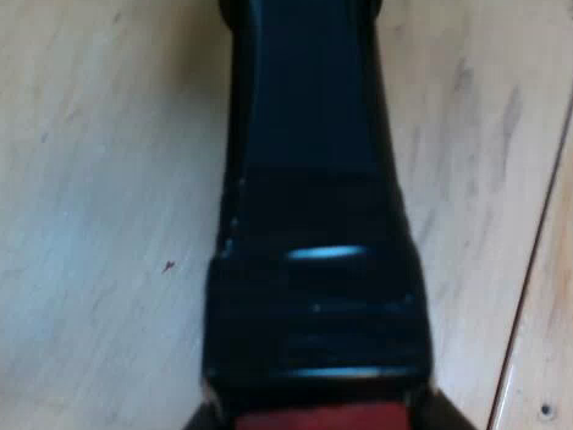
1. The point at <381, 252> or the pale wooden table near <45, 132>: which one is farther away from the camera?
The pale wooden table near <45, 132>
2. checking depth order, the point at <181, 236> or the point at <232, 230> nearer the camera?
The point at <232, 230>
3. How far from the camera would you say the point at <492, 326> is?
About 262 millimeters
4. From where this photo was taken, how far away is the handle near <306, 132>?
About 97 millimeters
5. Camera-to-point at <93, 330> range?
About 261 millimeters
